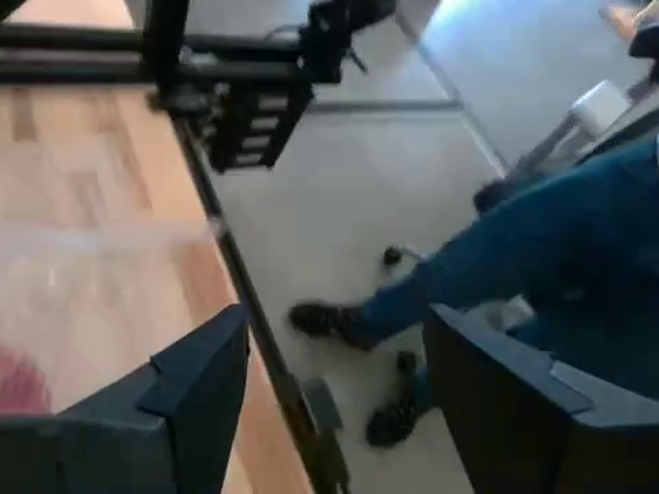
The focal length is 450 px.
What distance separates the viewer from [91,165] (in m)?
0.442

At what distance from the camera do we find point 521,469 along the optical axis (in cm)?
7.0

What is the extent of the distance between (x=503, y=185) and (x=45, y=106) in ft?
3.420

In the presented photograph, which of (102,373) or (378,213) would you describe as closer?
(102,373)

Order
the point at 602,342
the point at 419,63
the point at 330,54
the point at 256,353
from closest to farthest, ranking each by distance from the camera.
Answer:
the point at 256,353 < the point at 330,54 < the point at 602,342 < the point at 419,63

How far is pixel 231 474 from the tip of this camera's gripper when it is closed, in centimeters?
31.0

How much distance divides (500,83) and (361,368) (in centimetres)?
208.2

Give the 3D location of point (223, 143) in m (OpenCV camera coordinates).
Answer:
(-0.164, -0.159, 0.672)

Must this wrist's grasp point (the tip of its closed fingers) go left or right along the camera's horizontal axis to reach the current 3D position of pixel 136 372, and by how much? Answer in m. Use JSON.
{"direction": "left", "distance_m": 0.033}

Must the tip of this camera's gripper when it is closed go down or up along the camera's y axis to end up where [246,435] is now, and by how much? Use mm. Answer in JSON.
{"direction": "down", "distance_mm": 143}

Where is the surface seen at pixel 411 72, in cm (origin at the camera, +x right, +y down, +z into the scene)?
(42.4, -91.8, 236.7)

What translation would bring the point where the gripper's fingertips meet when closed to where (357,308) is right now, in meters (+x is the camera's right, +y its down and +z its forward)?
(0.079, 0.162, 1.223)

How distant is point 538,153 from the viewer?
1265mm

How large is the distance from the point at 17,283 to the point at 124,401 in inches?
15.03

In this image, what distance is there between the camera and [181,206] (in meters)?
0.462

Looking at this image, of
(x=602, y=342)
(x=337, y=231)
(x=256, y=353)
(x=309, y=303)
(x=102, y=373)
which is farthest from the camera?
(x=337, y=231)

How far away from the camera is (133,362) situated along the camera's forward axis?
1.202ft

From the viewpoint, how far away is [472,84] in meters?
2.548

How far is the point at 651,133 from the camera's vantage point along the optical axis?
0.890 meters

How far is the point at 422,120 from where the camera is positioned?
7.179ft

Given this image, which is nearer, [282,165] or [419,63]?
[282,165]

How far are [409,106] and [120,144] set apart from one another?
1934 mm

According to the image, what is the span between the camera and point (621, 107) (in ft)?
3.584

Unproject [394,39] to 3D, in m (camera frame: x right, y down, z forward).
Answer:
(0.354, -1.144, 2.475)

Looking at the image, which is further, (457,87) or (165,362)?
(457,87)

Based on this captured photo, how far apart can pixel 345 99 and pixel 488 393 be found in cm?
206.7

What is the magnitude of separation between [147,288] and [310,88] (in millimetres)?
392
